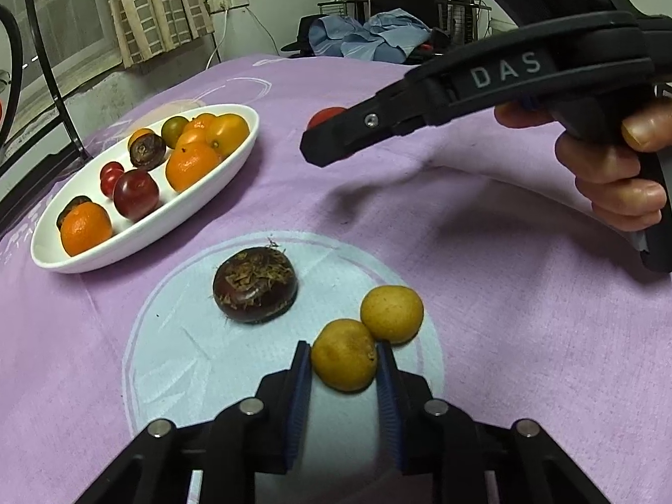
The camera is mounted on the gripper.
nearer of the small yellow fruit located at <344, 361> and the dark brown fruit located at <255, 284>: the small yellow fruit
